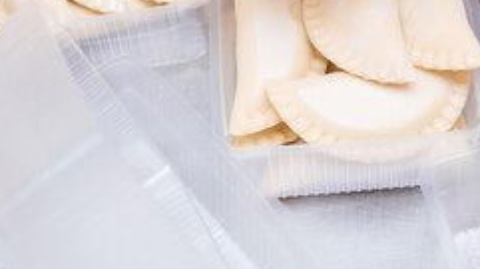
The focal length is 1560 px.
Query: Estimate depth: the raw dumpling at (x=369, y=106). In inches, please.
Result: 28.0 inches
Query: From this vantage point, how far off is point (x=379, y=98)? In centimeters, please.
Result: 71.5 centimeters
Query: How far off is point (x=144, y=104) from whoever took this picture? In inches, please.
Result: 28.3 inches
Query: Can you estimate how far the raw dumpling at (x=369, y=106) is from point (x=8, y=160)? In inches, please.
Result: 6.7 inches
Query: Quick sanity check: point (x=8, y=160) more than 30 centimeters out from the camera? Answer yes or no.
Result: yes
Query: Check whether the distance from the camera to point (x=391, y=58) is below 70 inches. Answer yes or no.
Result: yes
